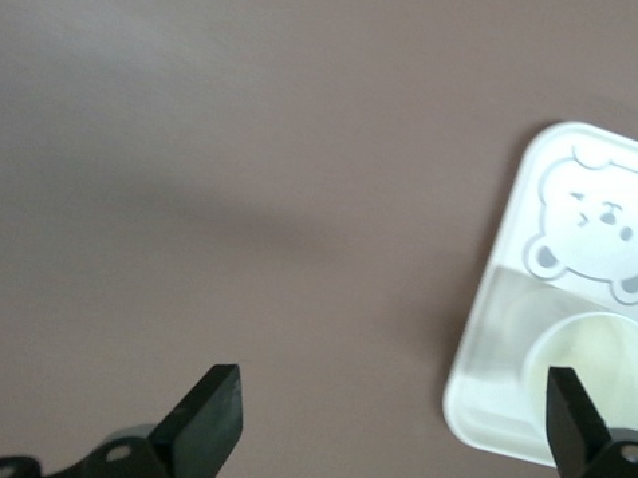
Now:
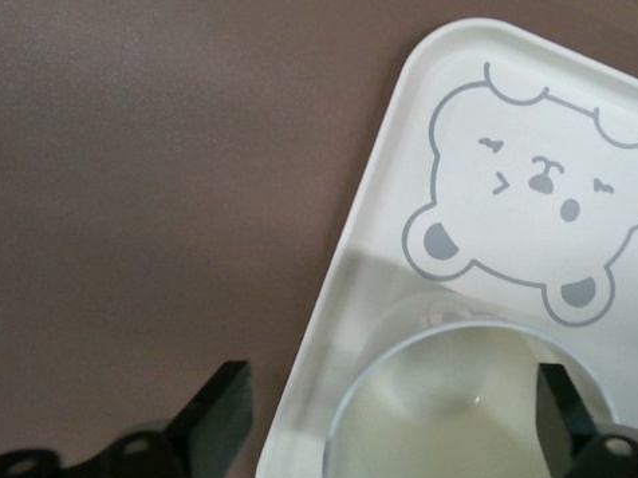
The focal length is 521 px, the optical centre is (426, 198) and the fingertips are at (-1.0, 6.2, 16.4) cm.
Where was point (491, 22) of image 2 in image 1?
[578, 124]
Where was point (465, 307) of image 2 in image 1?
[564, 296]
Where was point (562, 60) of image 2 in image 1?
[621, 142]
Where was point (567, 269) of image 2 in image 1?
[625, 270]
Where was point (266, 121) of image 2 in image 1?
[440, 188]
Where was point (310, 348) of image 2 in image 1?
[472, 326]
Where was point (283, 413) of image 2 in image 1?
[457, 363]
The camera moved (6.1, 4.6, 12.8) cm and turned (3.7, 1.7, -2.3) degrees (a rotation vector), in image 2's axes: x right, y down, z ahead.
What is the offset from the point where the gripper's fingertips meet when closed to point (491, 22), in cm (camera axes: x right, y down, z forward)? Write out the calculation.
Same point in image 1: (578, 124)
Lens distortion: small
With the camera's turn undone = (578, 124) rotated by (-3.7, -1.7, 2.3) degrees = (563, 164)
Shift in y = 164 − 22 = 142 px
Pixels from centre = 164 − 198 = -34 px
Depth = (focal length × move down − pixels from centre × move ahead) / shift = (521 × 4.6 − (-34) × 12.8) / 142 = (2396.6 − (-435.2)) / 142 = 2831.8 / 142 = 19.9 cm
Right of the camera = (x − centre x) × depth / focal length = (491 − 426) × 19.9 / 521 = 2.5 cm
Down from the camera = (y − centre y) × depth / focal length = (22 − 198) × 19.9 / 521 = -6.7 cm
Offset = (right, down, depth) − fingertips = (2.5, -6.7, 19.9) − (-1.0, 6.2, 16.4) = (3.5, -12.9, 3.5) cm
Between the fingers? no
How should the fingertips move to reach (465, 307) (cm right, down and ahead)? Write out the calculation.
Same point in image 1: (564, 296)
Lens distortion: small
With the camera's turn undone = (564, 296) rotated by (-3.7, -1.7, 2.3) degrees = (545, 336)
Shift in x = 545 − 465 = 80 px
Pixels from centre = 545 − 426 = 119 px
Depth = (focal length × move right − pixels from centre × move ahead) / shift = (521 × 6.1 − 119 × 12.8) / 80 = (3178.1 − 1523.2) / 80 = 1654.9 / 80 = 20.7 cm
Right of the camera = (x − centre x) × depth / focal length = (465 − 426) × 20.7 / 521 = 1.5 cm
Down from the camera = (y − centre y) × depth / focal length = (307 − 198) × 20.7 / 521 = 4.3 cm
Offset = (right, down, depth) − fingertips = (1.5, 4.3, 20.7) − (-1.0, 6.2, 16.4) = (2.5, -1.9, 4.3) cm
Between the fingers? no
